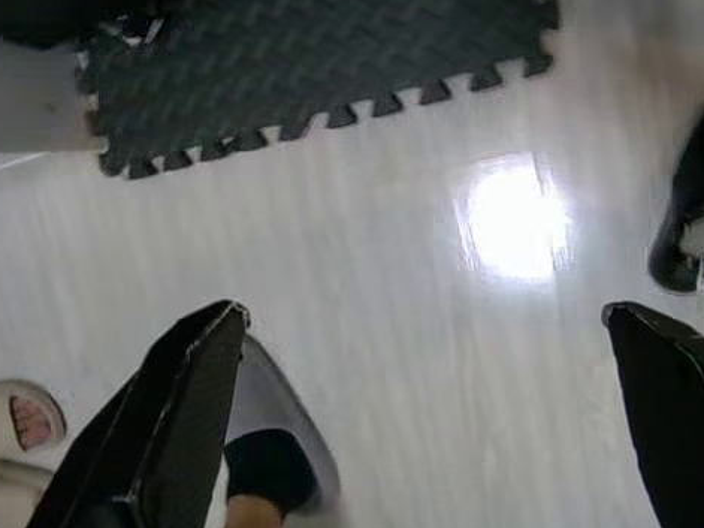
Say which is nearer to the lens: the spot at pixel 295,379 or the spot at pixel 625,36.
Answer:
The spot at pixel 625,36.
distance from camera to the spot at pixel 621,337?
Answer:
4 in.
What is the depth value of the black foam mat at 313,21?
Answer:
23 in.
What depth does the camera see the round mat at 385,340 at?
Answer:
Not in this picture.
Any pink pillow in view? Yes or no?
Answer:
No.
